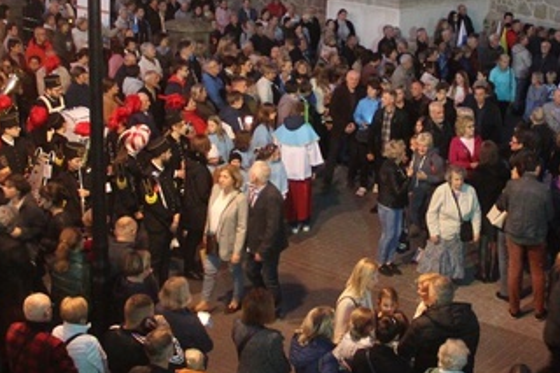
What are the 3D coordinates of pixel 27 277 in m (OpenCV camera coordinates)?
(-1.85, 0.66, 8.81)

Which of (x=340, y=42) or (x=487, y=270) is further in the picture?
(x=340, y=42)

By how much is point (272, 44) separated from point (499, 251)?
25.4 ft

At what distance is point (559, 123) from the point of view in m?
13.5

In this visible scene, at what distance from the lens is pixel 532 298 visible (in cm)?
1096

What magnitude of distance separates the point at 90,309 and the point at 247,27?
10.2 meters

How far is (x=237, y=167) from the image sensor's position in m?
10.2

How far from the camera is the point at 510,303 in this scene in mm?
10916

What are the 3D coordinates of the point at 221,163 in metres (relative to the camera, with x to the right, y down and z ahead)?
(-0.57, -0.23, 11.57)

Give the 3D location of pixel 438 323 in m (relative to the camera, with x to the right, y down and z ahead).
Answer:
(1.03, 0.89, 7.59)

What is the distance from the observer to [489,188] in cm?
1155

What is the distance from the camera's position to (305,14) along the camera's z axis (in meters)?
22.5

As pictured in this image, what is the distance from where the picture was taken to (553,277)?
1043cm

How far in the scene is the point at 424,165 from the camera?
11376 millimetres

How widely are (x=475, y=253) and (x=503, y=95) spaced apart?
13.8 feet

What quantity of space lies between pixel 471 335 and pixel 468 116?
417 centimetres

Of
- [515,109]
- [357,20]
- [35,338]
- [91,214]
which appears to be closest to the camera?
[35,338]

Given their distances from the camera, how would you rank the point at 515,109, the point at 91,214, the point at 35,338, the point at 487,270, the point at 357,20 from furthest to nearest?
the point at 357,20
the point at 515,109
the point at 487,270
the point at 91,214
the point at 35,338

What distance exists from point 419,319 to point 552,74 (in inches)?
337

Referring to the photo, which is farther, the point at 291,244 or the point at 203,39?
the point at 203,39

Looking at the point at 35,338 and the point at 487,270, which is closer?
the point at 35,338

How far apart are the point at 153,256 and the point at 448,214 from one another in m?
2.74

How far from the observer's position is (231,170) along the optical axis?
10.1 meters
